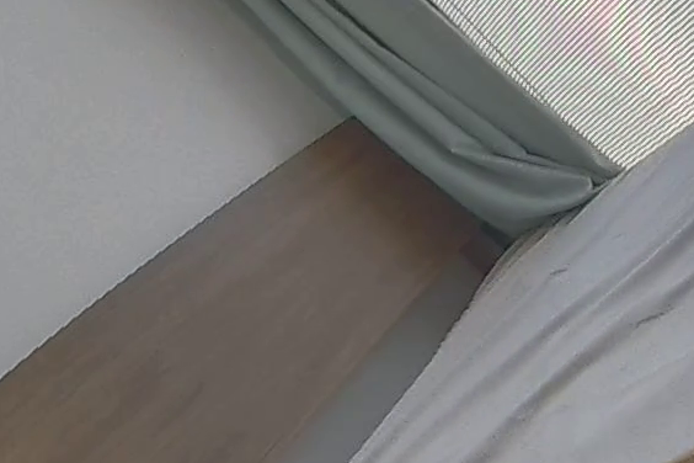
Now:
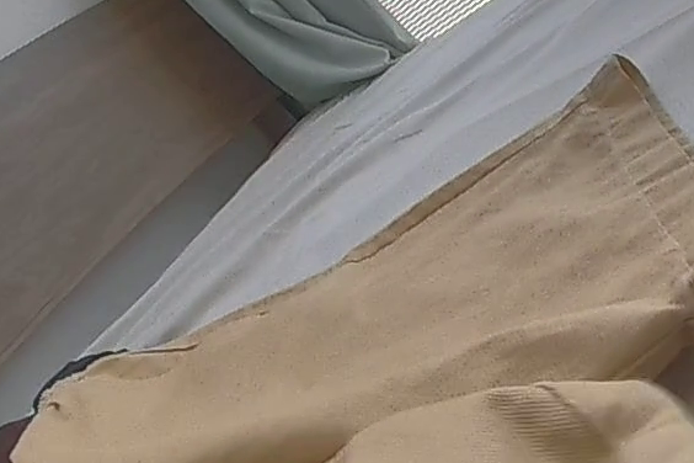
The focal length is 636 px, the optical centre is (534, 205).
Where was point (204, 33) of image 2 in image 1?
[405, 170]
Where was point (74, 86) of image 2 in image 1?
[286, 234]
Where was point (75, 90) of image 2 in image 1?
[287, 237]
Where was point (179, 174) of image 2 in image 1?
[391, 312]
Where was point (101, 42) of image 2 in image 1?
[308, 187]
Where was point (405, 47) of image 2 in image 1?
[607, 174]
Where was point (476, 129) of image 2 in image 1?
out of view
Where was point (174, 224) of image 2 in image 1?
[389, 363]
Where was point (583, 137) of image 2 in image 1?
out of view
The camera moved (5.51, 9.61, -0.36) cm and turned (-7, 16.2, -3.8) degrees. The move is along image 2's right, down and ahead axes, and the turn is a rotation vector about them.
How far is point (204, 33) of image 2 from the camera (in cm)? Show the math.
Match in image 1: (405, 170)
Lens distortion: too large to triangulate
Depth by eye ≈ 126.1 cm
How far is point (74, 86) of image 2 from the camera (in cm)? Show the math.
Match in image 1: (286, 234)
Lens distortion: too large to triangulate
Depth by eye ≈ 100.3 cm
